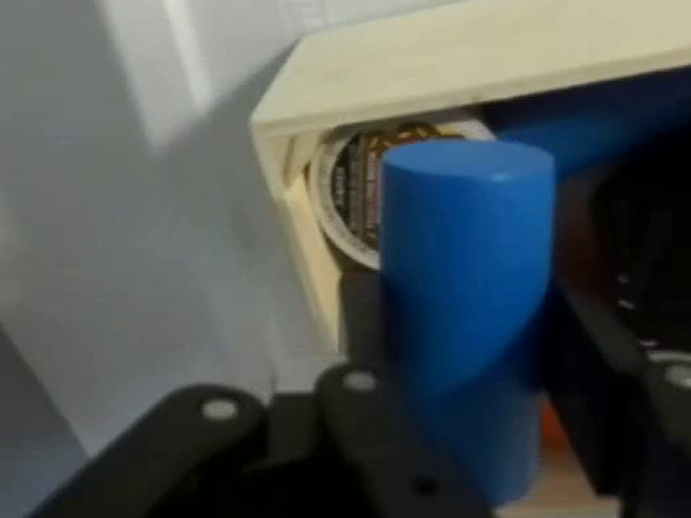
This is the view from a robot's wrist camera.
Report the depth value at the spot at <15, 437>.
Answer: 0.473 meters
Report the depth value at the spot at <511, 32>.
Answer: 0.224 meters
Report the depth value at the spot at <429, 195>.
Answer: 0.157 meters
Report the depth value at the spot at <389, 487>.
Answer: 0.098 meters
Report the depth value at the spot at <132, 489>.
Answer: 0.103 meters
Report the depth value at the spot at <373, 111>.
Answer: 0.209 meters
